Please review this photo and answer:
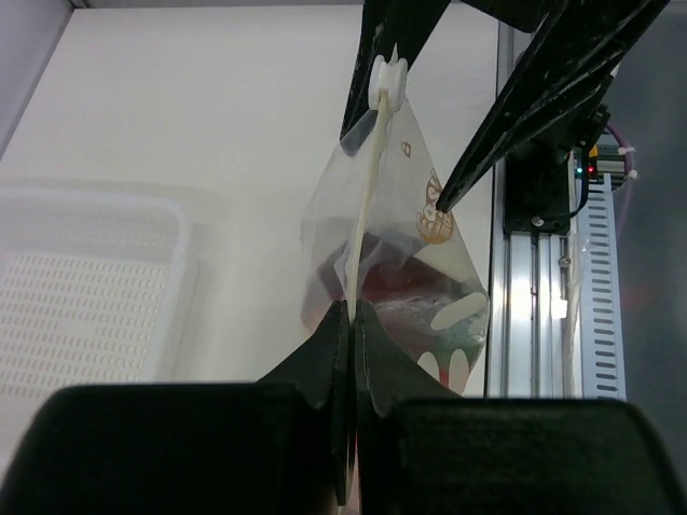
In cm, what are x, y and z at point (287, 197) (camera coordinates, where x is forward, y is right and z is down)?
(53.1, -7.0, -7.5)

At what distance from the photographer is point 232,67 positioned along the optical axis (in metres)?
0.623

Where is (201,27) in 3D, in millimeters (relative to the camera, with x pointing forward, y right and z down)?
(663, -225, -364)

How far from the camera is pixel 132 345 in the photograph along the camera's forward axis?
48.6cm

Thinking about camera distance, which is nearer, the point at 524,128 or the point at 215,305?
the point at 524,128

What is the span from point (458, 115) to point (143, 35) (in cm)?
52.0

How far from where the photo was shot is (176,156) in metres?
0.579

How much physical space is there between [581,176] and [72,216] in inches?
22.84

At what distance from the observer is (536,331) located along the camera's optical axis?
43.1 centimetres

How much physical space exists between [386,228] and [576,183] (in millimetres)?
416

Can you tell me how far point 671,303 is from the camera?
16.58 inches

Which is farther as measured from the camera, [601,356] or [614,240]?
[614,240]

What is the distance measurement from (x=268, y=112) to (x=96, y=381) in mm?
399

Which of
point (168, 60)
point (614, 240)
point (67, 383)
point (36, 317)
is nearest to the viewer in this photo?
point (614, 240)

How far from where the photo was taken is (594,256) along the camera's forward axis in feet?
1.468

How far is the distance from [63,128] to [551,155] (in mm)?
673

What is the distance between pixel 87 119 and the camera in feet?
2.064

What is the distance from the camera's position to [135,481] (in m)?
0.030

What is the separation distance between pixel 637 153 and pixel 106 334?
25.95 inches

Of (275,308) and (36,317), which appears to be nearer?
(275,308)

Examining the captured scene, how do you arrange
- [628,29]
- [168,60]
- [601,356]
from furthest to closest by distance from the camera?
[168,60] > [601,356] > [628,29]

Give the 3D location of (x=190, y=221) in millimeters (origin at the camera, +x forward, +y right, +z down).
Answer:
(422, -153, -36)

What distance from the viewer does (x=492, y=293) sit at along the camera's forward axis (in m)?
0.451
